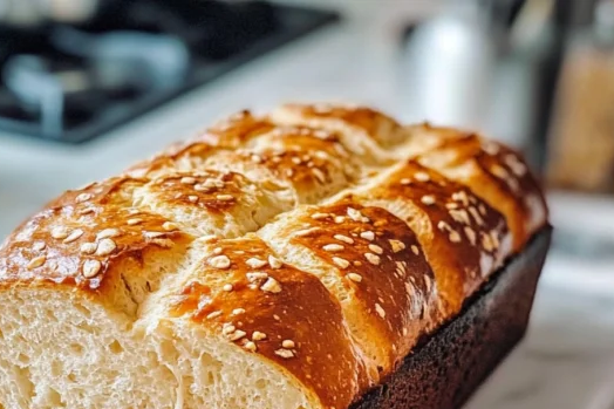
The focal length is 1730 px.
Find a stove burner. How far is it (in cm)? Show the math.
Pixel: (94, 74)
Endpoints: (9, 88), (188, 55)
Apparent size = sqrt((188 - 9)^2 + (88 - 55)^2) = 182 px
Actual size ≈ 11.7 cm
Depth = focal length * actual size / apparent size = 1730 * 11.7 / 182 = 111.2 cm
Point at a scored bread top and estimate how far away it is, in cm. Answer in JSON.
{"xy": [291, 236], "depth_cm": 68.2}
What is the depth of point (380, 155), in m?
0.778
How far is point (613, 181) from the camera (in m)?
1.058
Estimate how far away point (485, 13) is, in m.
1.072
